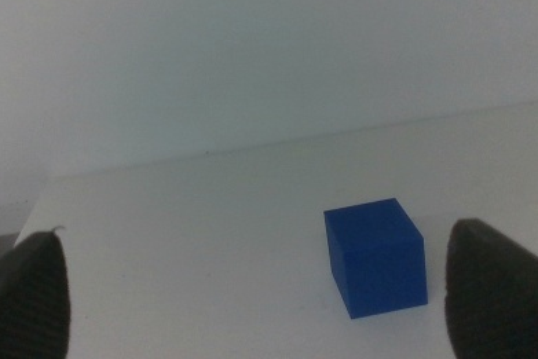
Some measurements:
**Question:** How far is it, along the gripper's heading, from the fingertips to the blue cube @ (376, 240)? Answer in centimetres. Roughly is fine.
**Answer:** 23 centimetres.

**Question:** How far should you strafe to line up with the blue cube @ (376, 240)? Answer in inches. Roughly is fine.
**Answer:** That's 3 inches to the right.

